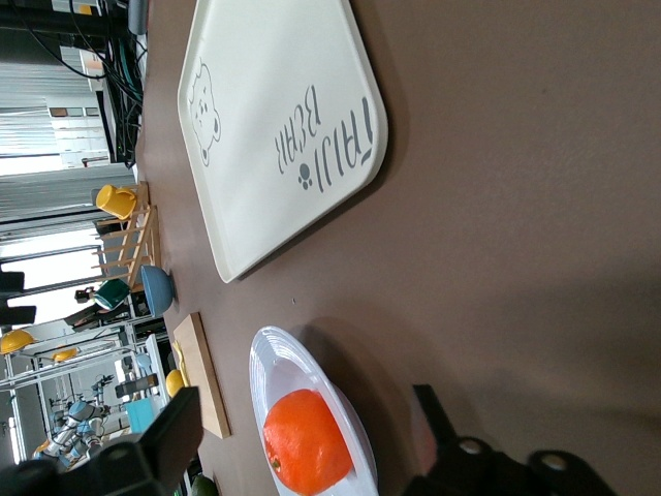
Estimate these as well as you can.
Query: What depth does the camera see the plate located at [273, 362] at? Report lengths in centimeters.
Result: 36.0
Query: distance camera the point at [514, 330]
Report lengths in centimeters.
Result: 17.1
Query: How far would I have to move to get from the plate located at [273, 362] to the point at [432, 479] in a straight line? Report lengths in centimeters.
Result: 28.6
